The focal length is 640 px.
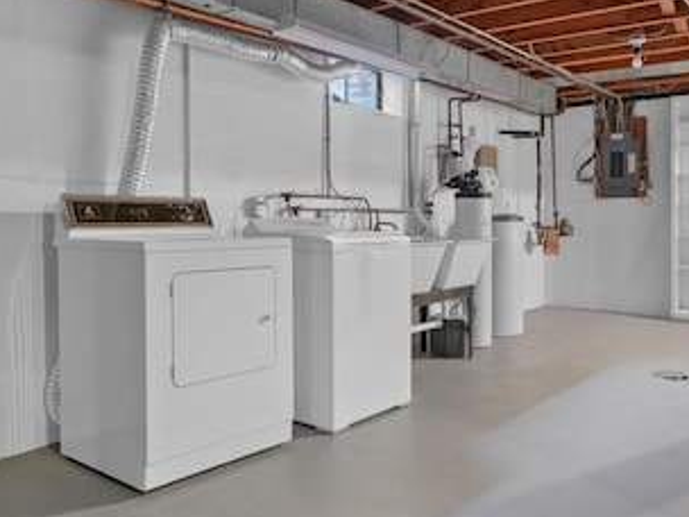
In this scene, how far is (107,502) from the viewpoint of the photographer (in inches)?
105

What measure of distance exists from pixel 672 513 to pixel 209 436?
6.23 ft

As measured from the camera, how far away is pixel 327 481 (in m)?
2.77

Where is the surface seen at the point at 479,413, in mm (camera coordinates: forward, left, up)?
(3594, -771, -863)

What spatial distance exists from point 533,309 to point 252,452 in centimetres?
506

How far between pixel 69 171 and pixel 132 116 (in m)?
0.43

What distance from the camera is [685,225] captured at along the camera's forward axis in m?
6.67

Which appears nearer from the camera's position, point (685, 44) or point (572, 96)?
point (685, 44)

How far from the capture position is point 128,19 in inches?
138

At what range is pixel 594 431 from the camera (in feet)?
10.6

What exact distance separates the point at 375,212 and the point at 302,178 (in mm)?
809

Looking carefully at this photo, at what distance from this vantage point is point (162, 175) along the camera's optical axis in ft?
12.2

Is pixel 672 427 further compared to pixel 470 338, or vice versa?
pixel 470 338

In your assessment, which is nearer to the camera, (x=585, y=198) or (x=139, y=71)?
(x=139, y=71)

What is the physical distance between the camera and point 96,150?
11.2 ft

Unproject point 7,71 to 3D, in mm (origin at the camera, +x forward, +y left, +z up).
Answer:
(3091, 1581, 896)

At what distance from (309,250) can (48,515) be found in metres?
1.63

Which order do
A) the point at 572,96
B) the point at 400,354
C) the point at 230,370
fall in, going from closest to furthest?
the point at 230,370
the point at 400,354
the point at 572,96

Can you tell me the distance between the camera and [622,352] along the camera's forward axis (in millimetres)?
5015

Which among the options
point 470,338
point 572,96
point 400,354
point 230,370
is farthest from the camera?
point 572,96

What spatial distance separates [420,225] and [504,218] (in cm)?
85

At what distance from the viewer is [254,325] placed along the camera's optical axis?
305 cm

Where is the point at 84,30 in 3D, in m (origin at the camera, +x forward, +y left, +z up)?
(3.34, 1.33, 1.19)
